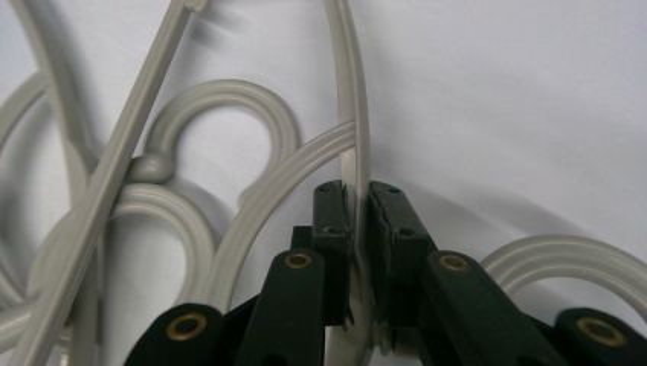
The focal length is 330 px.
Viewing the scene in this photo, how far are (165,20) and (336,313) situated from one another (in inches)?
6.05

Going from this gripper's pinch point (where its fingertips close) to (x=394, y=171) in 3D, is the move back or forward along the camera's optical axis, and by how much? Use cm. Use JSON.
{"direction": "forward", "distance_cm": 2.1}

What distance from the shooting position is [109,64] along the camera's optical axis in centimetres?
15.6

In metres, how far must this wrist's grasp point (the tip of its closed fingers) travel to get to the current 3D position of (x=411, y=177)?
0.035

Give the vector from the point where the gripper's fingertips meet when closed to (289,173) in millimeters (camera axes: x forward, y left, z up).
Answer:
(-2, 20, 12)

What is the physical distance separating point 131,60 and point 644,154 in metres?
0.221

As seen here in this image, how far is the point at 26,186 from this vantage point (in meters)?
0.143

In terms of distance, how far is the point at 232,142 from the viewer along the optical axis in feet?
0.463

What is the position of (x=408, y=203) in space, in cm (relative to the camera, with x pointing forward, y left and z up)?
(9.0, -2.3, -0.5)

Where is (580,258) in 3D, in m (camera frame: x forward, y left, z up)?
(0.093, -0.073, -0.021)

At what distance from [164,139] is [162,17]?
0.221 ft

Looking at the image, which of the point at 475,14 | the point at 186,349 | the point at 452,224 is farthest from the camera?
the point at 475,14

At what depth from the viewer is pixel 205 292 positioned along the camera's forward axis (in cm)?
9.9

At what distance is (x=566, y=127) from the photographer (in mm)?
132

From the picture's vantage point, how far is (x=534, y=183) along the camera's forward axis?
5.03 inches

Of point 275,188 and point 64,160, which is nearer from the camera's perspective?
point 275,188

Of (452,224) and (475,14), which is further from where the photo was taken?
(475,14)

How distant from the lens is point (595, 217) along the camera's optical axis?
4.84 inches

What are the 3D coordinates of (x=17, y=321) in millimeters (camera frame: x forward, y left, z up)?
(94, 87, -39)

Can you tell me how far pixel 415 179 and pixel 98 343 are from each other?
0.138m

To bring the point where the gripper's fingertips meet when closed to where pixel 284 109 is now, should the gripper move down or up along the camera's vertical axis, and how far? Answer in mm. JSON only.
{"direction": "up", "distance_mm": 40}

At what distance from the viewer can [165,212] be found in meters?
0.130

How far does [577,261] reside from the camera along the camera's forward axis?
0.093 metres

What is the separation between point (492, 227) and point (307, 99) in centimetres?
9.0

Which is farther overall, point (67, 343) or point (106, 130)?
point (106, 130)

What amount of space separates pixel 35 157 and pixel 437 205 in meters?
0.175

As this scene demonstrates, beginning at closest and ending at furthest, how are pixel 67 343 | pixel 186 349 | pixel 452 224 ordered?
pixel 186 349
pixel 67 343
pixel 452 224
